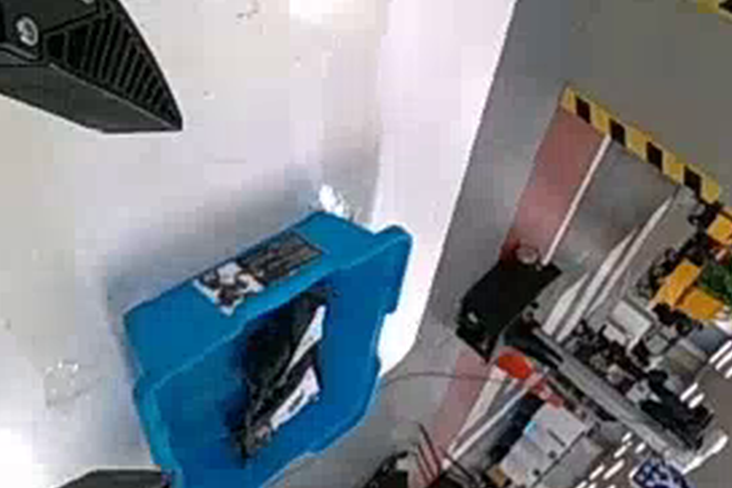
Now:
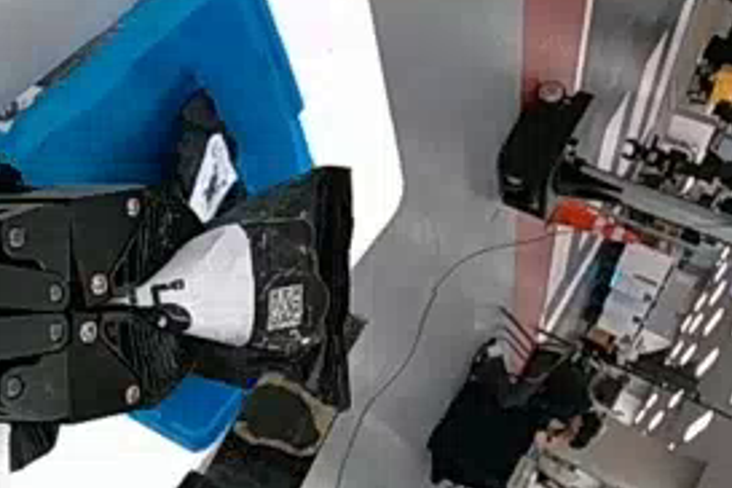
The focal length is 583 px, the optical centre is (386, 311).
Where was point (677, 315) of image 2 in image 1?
[573, 477]
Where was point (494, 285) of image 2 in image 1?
[423, 405]
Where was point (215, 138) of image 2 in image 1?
[322, 306]
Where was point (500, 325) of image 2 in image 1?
[414, 440]
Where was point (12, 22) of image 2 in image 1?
[240, 217]
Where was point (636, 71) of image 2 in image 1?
[601, 255]
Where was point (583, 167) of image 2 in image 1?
[535, 328]
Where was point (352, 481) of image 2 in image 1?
out of view
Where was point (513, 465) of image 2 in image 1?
out of view
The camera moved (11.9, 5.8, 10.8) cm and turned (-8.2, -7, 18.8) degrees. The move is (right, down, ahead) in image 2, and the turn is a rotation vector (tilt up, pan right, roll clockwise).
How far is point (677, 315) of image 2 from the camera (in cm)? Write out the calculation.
Match in image 1: (573, 477)
Lens distortion: small
Without the rotation = (573, 477) rotated by (8.2, 7, -18.8) degrees = (681, 315)
Shift in x = 681 - 677 = 4 px, too small to triangulate
Depth ≈ 899.8 cm
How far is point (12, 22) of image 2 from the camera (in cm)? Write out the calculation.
Match in image 1: (240, 217)
Lens distortion: small
Without the rotation = (240, 217) rotated by (8.2, 7, -18.8) degrees = (274, 175)
Shift in x = 274 - 12 = 262 px
Pixels from centre = 274 - 386 = -112 px
Depth = (focal length × move right - pixels from centre × move ahead) / shift = (583 × 11.9 - (-112) × 10.8) / 262 = (6937.7 - (-1209.6)) / 262 = 8147.3 / 262 = 31.1 cm
